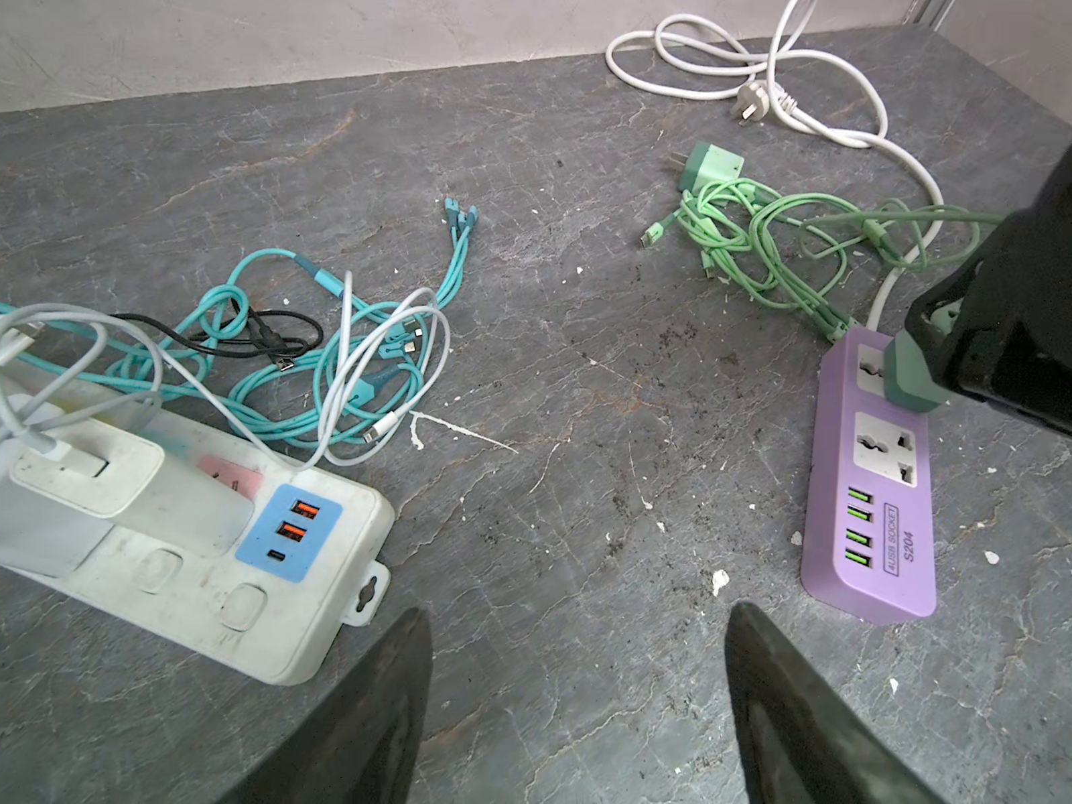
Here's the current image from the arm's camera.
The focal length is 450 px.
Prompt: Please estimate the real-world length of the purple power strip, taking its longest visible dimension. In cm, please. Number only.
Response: 16.1

